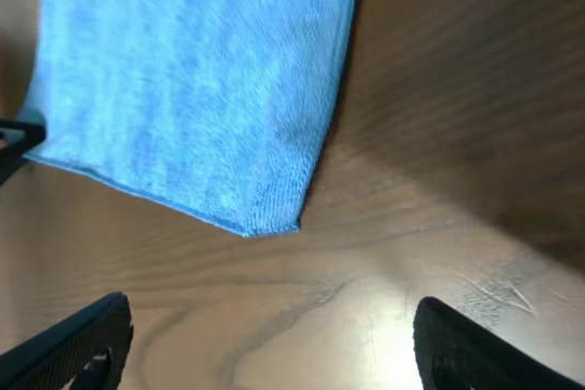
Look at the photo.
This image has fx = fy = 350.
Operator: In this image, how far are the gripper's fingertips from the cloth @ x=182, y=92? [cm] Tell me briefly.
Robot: 15.8 centimetres.
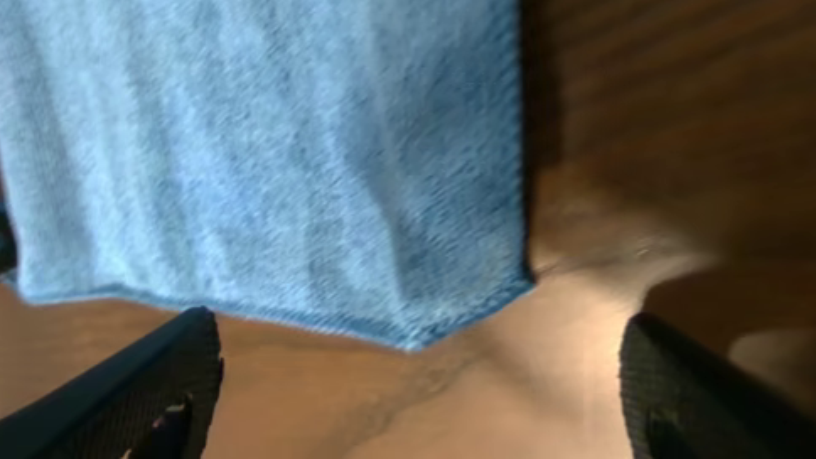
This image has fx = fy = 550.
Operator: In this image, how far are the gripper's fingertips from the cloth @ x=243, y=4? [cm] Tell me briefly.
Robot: 9.3 centimetres.
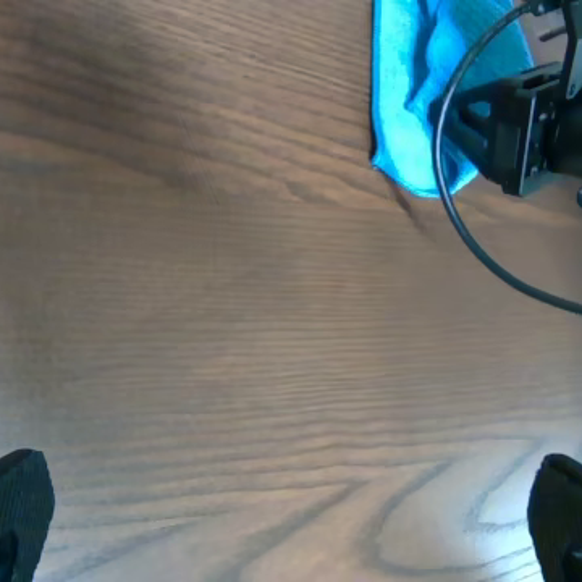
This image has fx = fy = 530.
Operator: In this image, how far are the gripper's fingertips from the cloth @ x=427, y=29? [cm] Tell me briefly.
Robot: 40.9 centimetres.
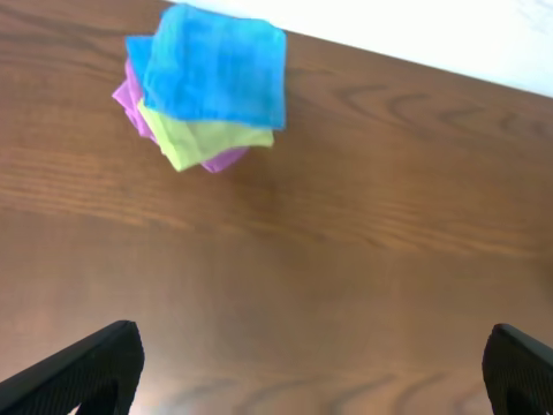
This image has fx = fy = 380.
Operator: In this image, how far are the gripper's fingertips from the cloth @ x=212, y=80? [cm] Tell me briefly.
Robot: 38.8 centimetres.
